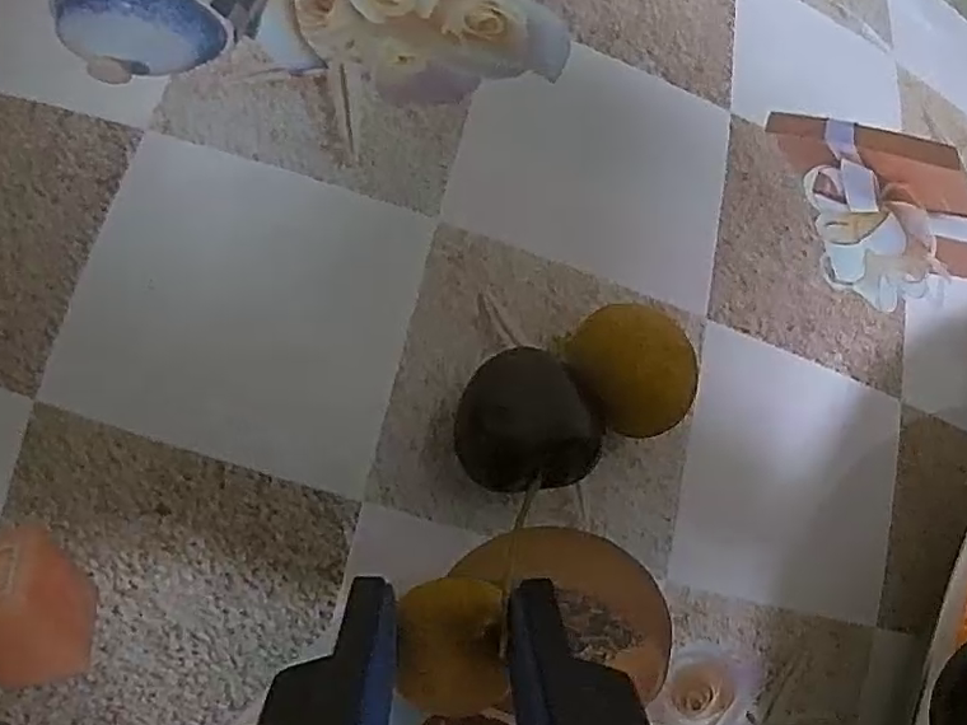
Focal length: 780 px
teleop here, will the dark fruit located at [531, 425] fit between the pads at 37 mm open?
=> Yes.
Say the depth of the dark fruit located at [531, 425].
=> 13.5 cm.
